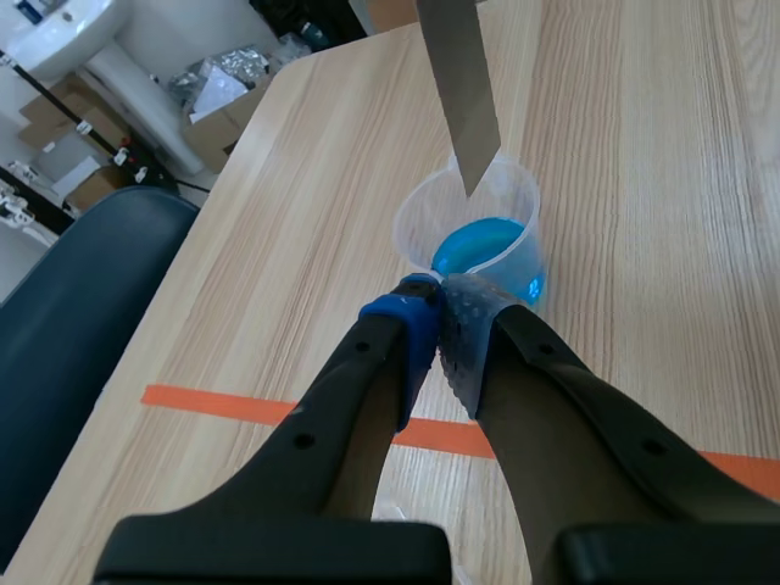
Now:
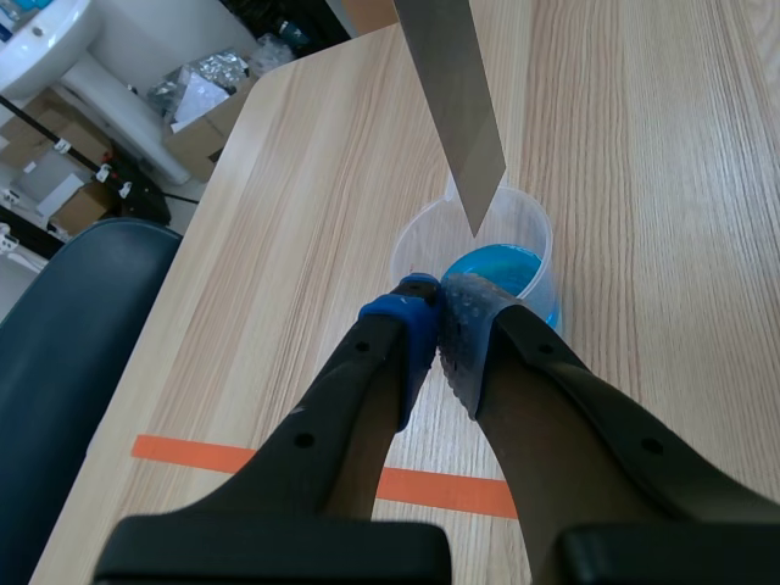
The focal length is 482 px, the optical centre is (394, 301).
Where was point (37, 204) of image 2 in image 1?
[53, 183]
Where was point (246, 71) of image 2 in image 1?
[266, 68]
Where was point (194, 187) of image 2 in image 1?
[206, 177]
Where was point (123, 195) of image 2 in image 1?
[138, 180]
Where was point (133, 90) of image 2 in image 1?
[155, 80]
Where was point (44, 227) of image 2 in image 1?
[59, 205]
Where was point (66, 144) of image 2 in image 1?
[87, 125]
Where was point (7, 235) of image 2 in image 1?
[24, 209]
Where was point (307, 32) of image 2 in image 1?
[328, 33]
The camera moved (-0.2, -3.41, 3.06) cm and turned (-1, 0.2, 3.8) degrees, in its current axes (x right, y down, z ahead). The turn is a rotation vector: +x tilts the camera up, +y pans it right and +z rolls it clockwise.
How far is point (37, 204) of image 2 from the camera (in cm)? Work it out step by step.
Match in image 1: (53, 183)
Lens distortion: small
With the camera's turn undone = (53, 183) rotated by (1, -0.2, -3.8) degrees = (42, 197)
Parallax in y = 197 - 204 = -7 px, too small to triangulate
Depth by eye: about 205.4 cm
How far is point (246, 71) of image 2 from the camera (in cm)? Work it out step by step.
Match in image 1: (266, 68)
Lens distortion: small
With the camera's turn undone = (266, 68) rotated by (1, -0.2, -3.8) degrees = (248, 66)
Parallax in y = 66 - 71 = -5 px, too small to triangulate
Depth by eye: about 207.0 cm
